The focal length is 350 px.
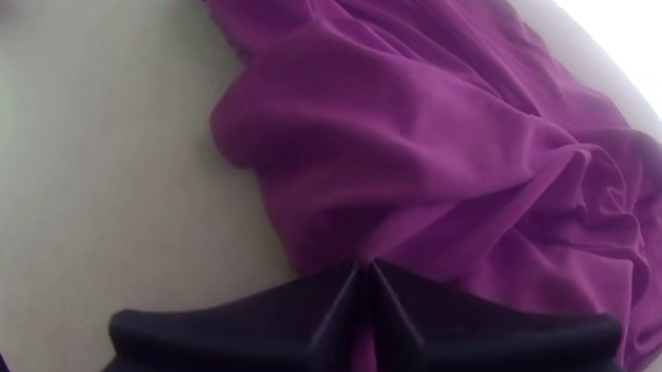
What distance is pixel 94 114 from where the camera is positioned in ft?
0.506

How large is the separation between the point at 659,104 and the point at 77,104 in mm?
552

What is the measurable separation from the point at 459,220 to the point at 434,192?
0.017 metres

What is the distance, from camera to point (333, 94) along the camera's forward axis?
12.1 cm

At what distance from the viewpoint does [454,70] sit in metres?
0.180

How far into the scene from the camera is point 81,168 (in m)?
0.139

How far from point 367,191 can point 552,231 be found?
0.089m

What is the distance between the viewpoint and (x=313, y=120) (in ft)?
0.383

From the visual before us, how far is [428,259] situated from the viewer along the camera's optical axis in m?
0.111

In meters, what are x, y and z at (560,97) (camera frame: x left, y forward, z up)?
(-0.153, 0.192, 0.060)

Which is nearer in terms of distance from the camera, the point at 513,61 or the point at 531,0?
the point at 513,61

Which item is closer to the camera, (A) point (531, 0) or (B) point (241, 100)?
(B) point (241, 100)

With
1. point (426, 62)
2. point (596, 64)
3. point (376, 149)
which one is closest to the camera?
point (376, 149)

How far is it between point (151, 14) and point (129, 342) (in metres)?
0.229

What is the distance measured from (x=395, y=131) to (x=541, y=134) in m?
0.067

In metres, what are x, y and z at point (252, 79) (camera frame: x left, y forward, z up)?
(0.031, 0.131, 0.041)

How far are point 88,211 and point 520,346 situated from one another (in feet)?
0.539

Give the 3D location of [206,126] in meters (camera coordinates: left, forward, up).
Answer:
(0.061, 0.161, 0.028)

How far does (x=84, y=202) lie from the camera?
0.434 feet

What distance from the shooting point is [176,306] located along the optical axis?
0.396ft

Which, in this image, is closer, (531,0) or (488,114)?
(488,114)

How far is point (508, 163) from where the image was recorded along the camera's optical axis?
0.111m

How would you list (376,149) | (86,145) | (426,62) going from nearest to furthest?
1. (376,149)
2. (86,145)
3. (426,62)
